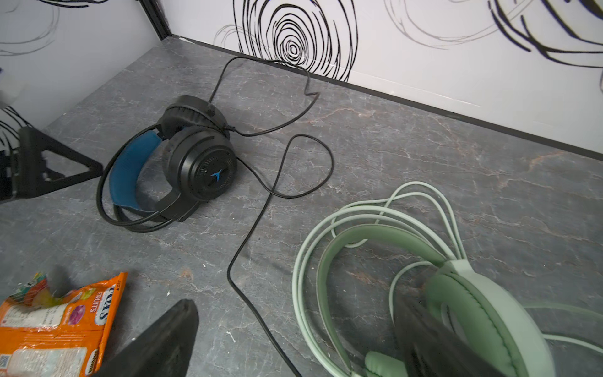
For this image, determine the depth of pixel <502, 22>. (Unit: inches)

Approximately 12.0 in

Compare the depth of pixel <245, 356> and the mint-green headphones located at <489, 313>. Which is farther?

Pixel <245, 356>

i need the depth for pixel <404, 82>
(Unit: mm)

Approximately 428 mm

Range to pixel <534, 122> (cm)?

Approximately 36.6 cm

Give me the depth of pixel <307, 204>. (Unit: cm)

Approximately 32.7 cm

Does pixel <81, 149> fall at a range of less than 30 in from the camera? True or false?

True

